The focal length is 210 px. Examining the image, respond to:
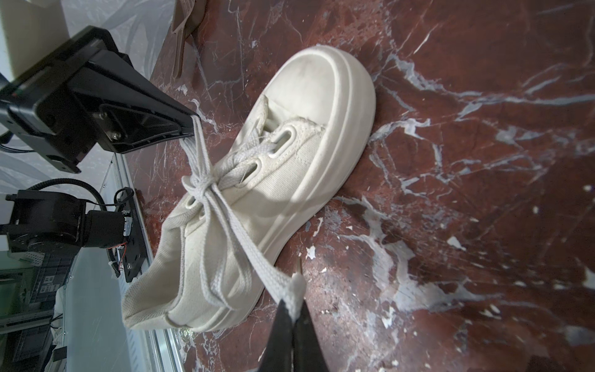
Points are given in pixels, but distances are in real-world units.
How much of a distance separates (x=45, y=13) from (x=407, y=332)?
0.963 ft

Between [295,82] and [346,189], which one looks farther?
[346,189]

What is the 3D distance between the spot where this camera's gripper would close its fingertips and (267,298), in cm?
10.9

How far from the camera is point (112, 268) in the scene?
1.491 ft

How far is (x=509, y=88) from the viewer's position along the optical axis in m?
0.114

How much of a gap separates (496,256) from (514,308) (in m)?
0.022

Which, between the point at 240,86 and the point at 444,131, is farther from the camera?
the point at 240,86

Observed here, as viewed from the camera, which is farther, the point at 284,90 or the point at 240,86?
the point at 240,86

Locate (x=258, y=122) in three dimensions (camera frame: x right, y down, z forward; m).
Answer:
(-0.024, -0.047, 0.160)

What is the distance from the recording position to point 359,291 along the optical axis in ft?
0.474

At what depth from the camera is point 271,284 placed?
0.099 metres

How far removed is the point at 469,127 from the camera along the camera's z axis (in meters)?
0.122

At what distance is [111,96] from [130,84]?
16 mm

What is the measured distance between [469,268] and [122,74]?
0.842 feet

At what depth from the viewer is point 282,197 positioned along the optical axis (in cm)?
14.1

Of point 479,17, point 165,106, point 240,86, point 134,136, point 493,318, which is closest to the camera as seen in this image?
point 493,318

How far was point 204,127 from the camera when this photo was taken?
313mm

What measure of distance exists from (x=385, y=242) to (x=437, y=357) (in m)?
0.061

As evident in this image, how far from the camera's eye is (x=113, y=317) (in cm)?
40.6

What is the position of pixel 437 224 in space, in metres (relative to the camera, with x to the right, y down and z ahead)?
(0.088, 0.020, 0.124)

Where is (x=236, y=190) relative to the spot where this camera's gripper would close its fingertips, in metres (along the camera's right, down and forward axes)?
(-0.035, -0.049, 0.050)

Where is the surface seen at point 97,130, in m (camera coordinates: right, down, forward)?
(-0.157, -0.044, 0.171)

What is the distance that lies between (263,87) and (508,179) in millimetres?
223

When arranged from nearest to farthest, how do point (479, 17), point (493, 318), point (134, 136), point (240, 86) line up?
point (493, 318), point (479, 17), point (134, 136), point (240, 86)

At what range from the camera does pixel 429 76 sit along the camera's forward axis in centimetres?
13.9

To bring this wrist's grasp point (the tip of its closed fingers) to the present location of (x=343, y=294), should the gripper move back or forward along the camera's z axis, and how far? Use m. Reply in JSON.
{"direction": "forward", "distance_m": 0.057}

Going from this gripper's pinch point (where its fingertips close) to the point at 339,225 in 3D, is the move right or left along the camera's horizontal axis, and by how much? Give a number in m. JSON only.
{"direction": "right", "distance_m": 0.039}
